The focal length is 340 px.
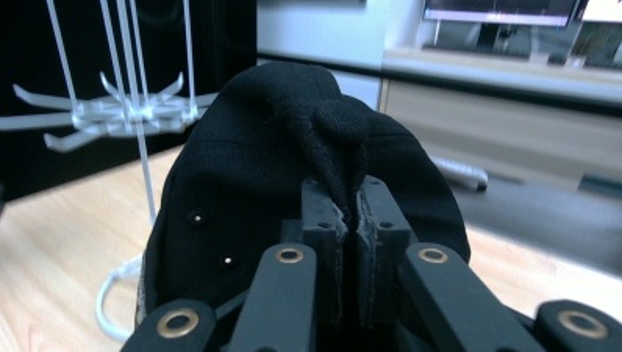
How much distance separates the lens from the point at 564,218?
63.64 inches

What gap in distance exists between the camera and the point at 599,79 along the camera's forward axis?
1.015 m

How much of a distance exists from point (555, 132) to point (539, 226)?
21.69 inches

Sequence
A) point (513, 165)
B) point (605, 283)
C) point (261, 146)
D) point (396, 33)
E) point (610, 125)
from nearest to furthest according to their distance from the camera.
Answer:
point (261, 146)
point (605, 283)
point (610, 125)
point (513, 165)
point (396, 33)

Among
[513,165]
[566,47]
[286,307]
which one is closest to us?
[286,307]

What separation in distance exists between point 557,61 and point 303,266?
1.647 metres

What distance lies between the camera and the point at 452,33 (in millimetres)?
1760

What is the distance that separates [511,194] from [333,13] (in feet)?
4.441

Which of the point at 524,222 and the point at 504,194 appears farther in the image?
the point at 504,194

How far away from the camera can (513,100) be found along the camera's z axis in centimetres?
97.3

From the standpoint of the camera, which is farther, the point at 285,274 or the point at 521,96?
the point at 521,96

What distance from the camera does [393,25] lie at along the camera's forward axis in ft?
5.600

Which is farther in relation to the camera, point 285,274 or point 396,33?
point 396,33

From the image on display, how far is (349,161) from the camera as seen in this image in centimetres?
10.6

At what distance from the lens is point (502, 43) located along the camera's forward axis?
1614 mm

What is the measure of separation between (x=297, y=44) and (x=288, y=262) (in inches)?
82.12

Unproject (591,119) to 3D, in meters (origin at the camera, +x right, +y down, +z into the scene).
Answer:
(0.939, -0.188, 1.131)

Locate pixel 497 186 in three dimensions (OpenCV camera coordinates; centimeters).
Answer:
(102.9, 6.1, 186.5)

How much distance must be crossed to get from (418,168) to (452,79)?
40.31 inches

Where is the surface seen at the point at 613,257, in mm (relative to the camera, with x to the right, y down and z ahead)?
(1239, 333, 1381)

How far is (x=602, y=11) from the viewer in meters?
1.288

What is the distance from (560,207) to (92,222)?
1.987 m

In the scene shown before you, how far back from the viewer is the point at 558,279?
16.85 inches
